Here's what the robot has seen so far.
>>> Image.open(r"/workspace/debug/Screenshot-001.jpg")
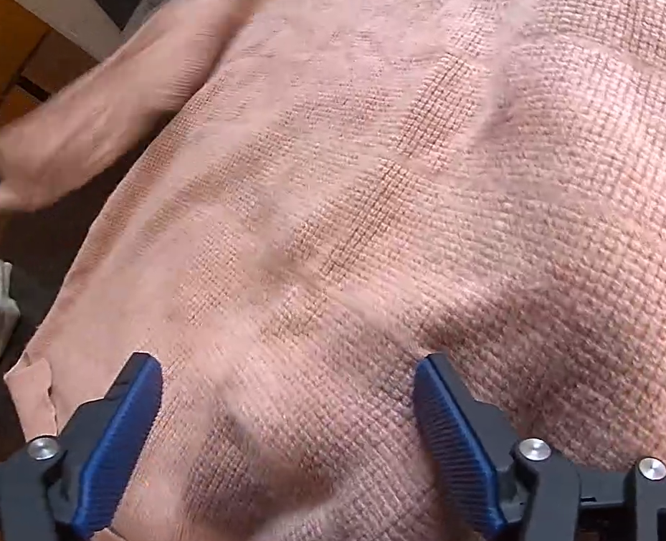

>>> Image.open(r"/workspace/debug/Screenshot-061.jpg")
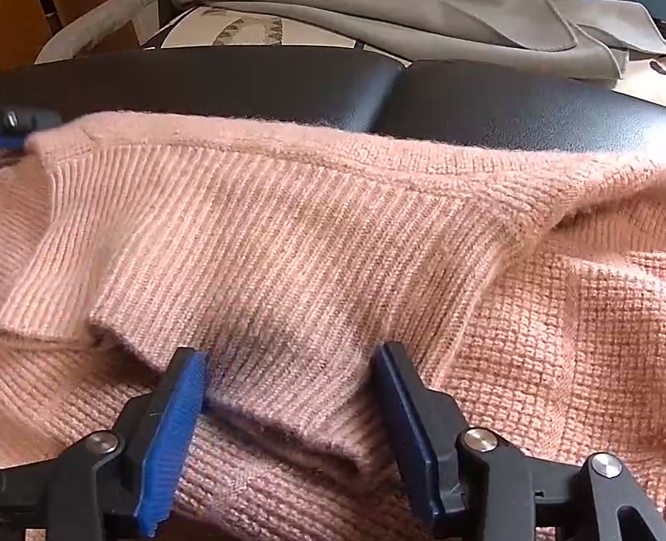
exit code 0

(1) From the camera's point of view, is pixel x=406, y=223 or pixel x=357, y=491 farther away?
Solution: Pixel x=406, y=223 is farther.
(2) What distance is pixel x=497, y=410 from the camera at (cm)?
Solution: That's 11.4 cm.
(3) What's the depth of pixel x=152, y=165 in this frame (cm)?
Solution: Depth: 17.0 cm.
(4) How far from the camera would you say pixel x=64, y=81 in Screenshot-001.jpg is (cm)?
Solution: Pixel x=64, y=81 in Screenshot-001.jpg sits about 121.7 cm away.
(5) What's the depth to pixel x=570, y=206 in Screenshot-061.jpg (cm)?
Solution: About 14.3 cm.
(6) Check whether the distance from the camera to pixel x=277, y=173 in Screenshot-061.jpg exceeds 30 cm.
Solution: no
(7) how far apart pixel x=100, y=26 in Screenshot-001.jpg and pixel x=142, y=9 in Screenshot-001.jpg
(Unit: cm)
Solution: Roughly 51.7 cm in a straight line.
